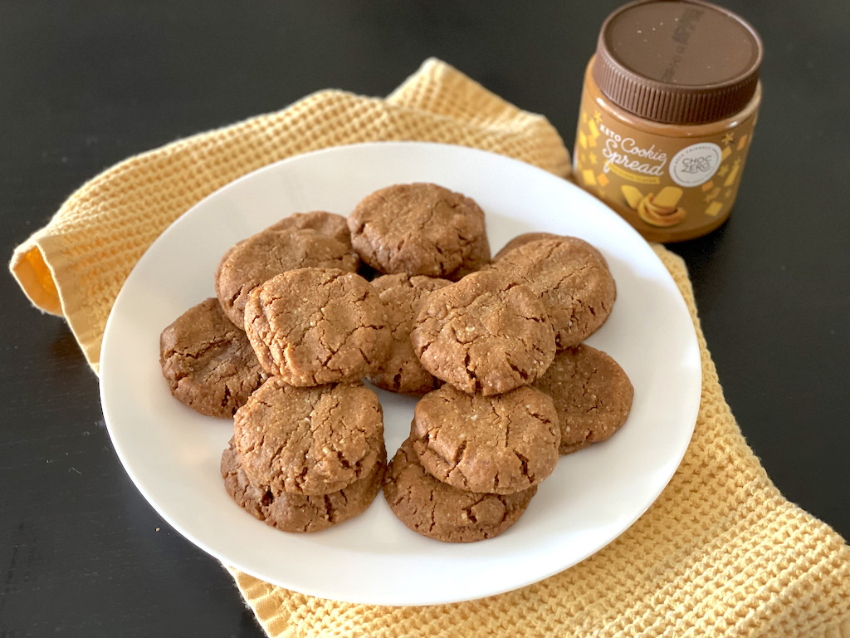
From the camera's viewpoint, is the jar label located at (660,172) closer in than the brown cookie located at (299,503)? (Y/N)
N.
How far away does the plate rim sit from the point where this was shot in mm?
Its depth is about 507 millimeters.
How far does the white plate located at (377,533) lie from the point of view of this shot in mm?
Estimated at 529 millimeters.
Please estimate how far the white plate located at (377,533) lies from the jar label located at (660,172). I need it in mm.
I get 229 millimeters.
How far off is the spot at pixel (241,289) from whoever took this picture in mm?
Estimated at 567 millimeters.
